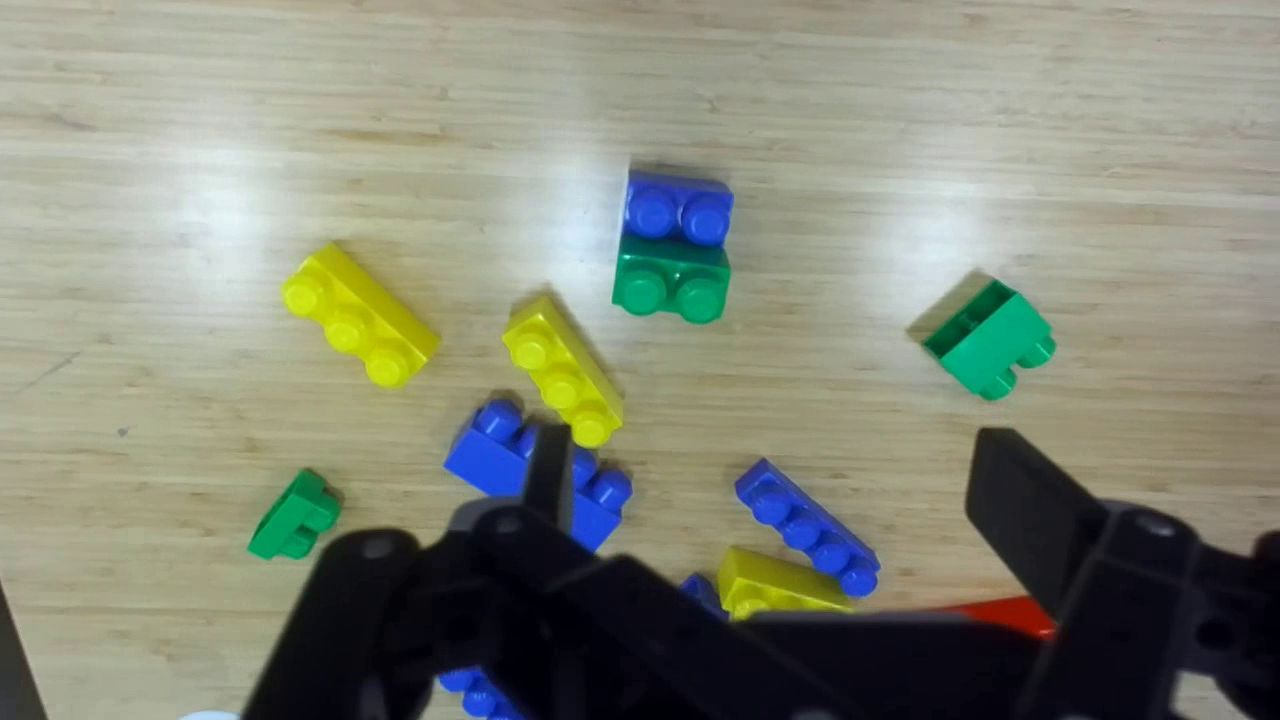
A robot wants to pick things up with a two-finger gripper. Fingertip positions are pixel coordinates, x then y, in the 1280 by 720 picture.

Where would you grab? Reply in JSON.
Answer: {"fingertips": [[522, 393], [608, 348]]}

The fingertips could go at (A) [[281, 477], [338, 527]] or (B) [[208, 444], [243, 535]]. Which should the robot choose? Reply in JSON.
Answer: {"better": "A", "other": "misses"}

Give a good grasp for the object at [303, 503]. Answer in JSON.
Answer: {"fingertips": [[266, 489], [335, 532]]}

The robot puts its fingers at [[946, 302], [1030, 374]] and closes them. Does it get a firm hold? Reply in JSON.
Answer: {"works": true}

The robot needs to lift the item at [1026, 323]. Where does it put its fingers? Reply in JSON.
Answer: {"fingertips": [[951, 304], [1021, 374]]}

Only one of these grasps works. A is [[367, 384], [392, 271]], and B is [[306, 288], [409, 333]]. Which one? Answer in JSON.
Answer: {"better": "A", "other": "too_narrow"}

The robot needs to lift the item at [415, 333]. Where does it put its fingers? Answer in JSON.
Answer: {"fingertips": [[327, 353], [397, 273]]}

